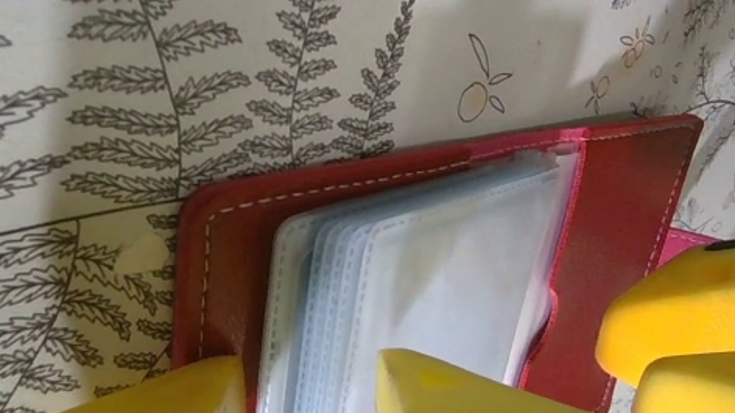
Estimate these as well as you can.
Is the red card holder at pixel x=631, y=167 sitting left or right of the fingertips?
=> Right.
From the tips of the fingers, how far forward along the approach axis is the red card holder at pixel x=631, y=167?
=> 7.1 centimetres.
